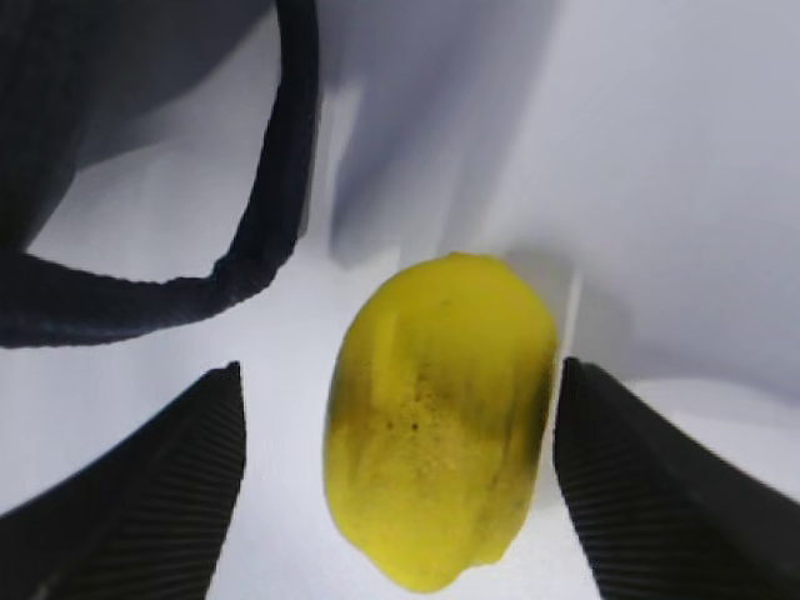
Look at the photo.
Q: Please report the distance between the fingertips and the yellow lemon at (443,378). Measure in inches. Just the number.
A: 0.7
